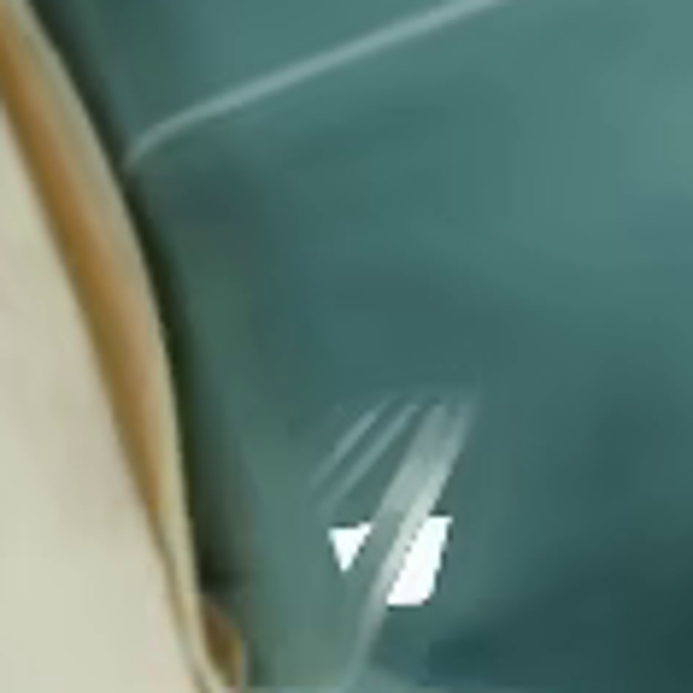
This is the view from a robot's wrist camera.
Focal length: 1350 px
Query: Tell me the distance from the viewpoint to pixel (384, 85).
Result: 12.4 centimeters
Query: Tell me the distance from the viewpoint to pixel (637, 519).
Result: 13.7 centimeters
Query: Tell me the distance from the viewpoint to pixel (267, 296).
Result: 14.4 centimeters
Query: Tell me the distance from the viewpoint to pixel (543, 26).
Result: 11.5 centimeters
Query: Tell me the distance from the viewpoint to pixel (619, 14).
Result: 11.2 centimeters
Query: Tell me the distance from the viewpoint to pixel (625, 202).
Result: 11.8 centimeters
